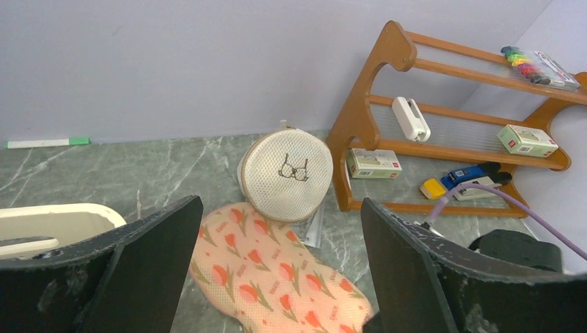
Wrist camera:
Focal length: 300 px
measured depth of the point at (567, 234) (centimeters):
68
viewer distance to the point at (249, 243) (centimeters):
46
the point at (549, 249) depth estimate (centimeters):
30
the point at (210, 295) observed depth (centimeters):
41
depth of the point at (536, 69) (centimeters):
54
lens-to-point at (100, 229) distance (centimeters):
30
distance from camera to the point at (365, 91) (centimeters):
54
